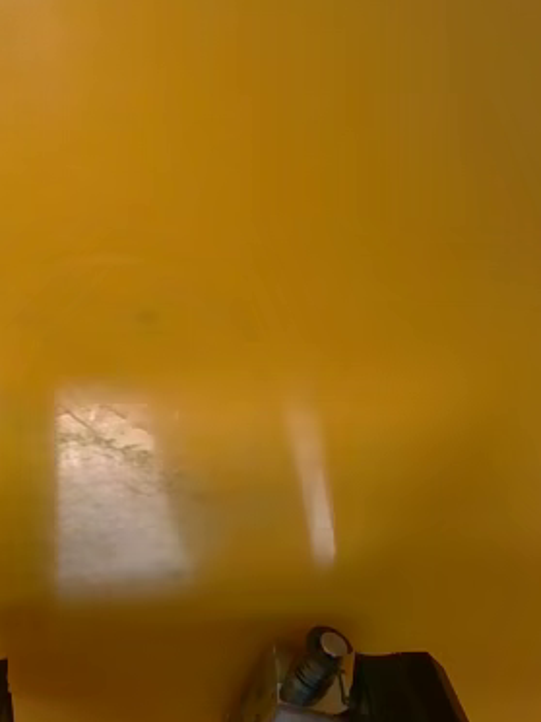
depth from camera for the surface at 127,327
(Unit: mm) Just the number.
80
how far away is the surface at 175,158 from the surface at 192,478
(Unit: mm) Just the number.
40
What's the 3D distance the surface at 109,493 to the surface at 332,129? (Unit: mm) Just the number.
51
Is the surface at 175,158 out past 200 mm from the camera?
No.
Which is the more faraway one, the surface at 192,478 or the surface at 332,129?
surface at 192,478
